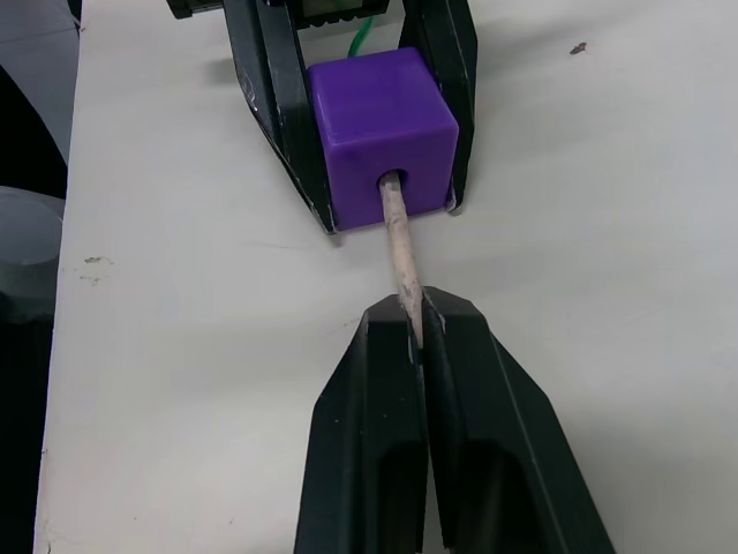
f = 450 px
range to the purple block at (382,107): 10.0 centimetres.
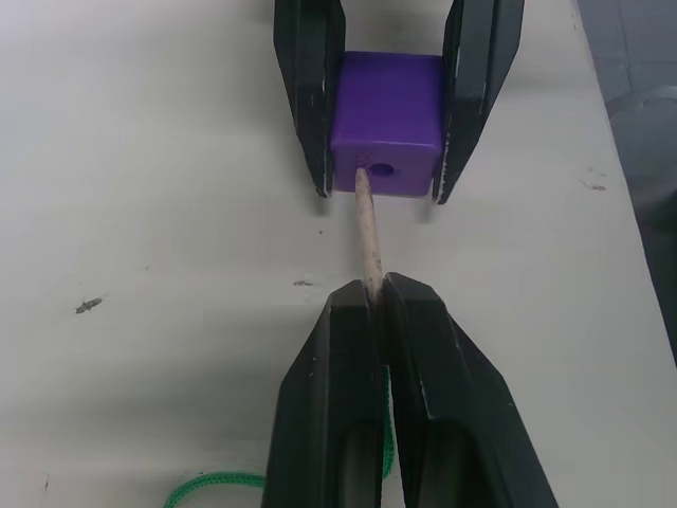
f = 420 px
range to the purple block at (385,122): 10.4 centimetres.
